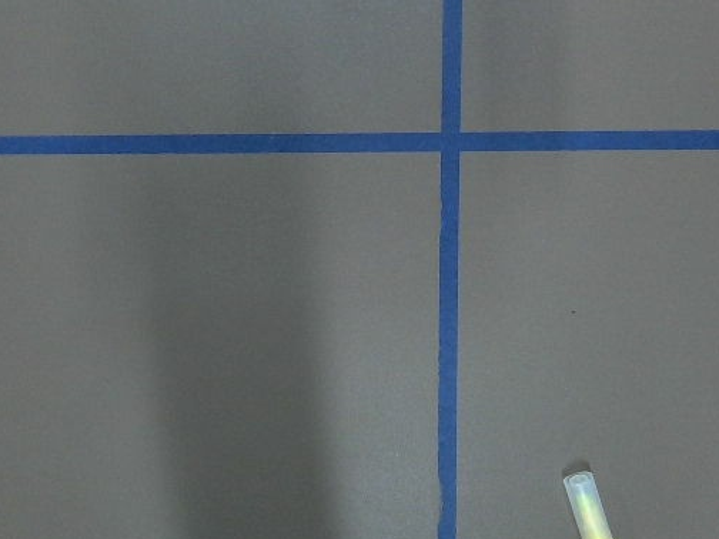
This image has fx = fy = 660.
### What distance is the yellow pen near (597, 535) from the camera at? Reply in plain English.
Estimated at 13.5 inches.

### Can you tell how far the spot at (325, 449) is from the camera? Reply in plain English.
Roughly 14.1 inches from the viewpoint.

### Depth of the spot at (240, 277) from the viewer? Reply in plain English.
It's roughly 14.0 inches from the lens.

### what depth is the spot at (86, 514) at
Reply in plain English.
The camera is 14.5 inches from the spot at (86, 514).

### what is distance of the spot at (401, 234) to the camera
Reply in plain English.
That's 13.7 inches.

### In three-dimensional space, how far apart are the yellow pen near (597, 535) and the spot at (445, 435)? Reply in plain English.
3.6 inches or so.

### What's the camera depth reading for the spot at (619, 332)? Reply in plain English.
Roughly 13.7 inches.

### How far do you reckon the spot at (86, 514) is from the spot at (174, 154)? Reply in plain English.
Somewhere around 8.1 inches.

